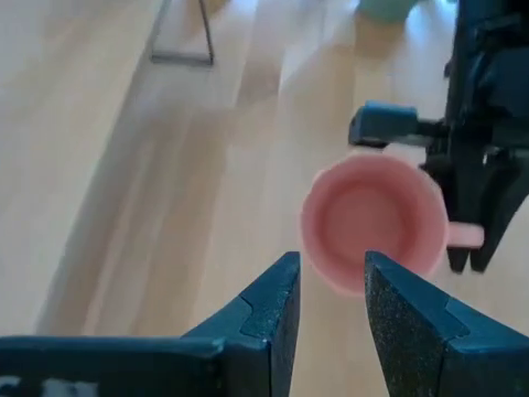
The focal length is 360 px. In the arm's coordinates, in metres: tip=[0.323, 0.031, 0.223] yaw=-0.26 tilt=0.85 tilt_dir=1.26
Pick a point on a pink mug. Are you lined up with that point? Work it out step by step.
Pink mug: at (374, 210)
Where the gripper would land if it went straight down: (295, 351)
Error right in the picture ≈ 0.045 m
Error up in the picture ≈ 0.072 m
Picture right, in the arm's axes = (cos(yaw), sin(yaw)) = (cos(-0.26), sin(-0.26)) = (0.966, -0.257)
Picture up, in the arm's axes = (-sin(yaw), cos(yaw)) = (0.257, 0.966)
Move = error right × picture right + error up × picture up = 0.045 × (0.966, -0.257) + 0.072 × (0.257, 0.966) = (0.062, 0.058) m
New position = tip + move = (0.323, 0.031) + (0.062, 0.058) = (0.385, 0.089) m
Length of the move = √(0.062² + 0.058²) = 0.085 m
Lined up (within 0.02 m)? 0.085 ≥ 0.02, so no
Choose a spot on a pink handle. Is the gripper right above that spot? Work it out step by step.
Pink handle: at (466, 233)
Where the gripper would land if it went straight down: (295, 351)
Error right in the picture ≈ 0.103 m
Error up in the picture ≈ 0.056 m
Picture right, in the arm's axes = (cos(yaw), sin(yaw)) = (cos(-0.26), sin(-0.26)) = (0.966, -0.257)
Picture up, in the arm's axes = (-sin(yaw), cos(yaw)) = (0.257, 0.966)
Move = error right × picture right + error up × picture up = 0.103 × (0.966, -0.257) + 0.056 × (0.257, 0.966) = (0.114, 0.028) m
New position = tip + move = (0.323, 0.031) + (0.114, 0.028) = (0.437, 0.059) m
Length of the move = √(0.114² + 0.028²) = 0.117 m
Lined up (within 0.02 m)? 0.117 ≥ 0.02, so no
